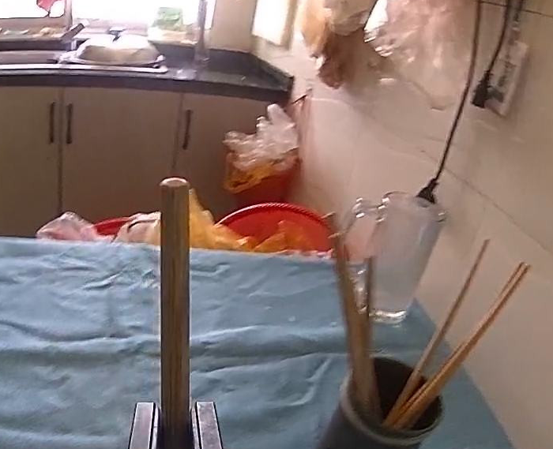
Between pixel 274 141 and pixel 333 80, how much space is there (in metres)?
0.273

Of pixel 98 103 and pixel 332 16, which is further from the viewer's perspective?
pixel 98 103

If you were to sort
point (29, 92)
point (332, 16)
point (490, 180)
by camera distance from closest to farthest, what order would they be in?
point (490, 180) < point (332, 16) < point (29, 92)

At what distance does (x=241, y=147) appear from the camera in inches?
54.28

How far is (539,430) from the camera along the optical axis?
0.546 m

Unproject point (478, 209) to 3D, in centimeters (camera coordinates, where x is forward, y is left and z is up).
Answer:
(73.2, -32.4, 3.2)

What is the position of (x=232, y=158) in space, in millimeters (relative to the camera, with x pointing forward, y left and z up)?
(1393, 122, 192)

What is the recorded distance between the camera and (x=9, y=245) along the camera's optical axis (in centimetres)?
56.4

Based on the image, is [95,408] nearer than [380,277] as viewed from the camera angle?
Yes

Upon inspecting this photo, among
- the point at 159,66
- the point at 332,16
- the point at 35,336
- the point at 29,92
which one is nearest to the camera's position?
the point at 35,336

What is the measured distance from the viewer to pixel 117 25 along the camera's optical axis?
1.824 m

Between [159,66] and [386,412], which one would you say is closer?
[386,412]

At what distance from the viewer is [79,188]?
1486 millimetres

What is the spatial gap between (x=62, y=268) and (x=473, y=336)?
461mm

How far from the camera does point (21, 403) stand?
35.4 centimetres

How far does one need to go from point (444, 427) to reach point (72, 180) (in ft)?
4.446

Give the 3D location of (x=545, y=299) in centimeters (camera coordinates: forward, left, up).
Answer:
(58.3, -37.0, -8.5)

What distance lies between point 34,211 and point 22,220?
5.6 cm

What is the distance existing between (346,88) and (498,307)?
928 millimetres

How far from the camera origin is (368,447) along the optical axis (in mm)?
323

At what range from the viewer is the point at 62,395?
0.378 metres

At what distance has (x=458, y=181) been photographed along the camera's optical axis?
0.781 meters

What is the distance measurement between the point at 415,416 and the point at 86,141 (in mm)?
1350
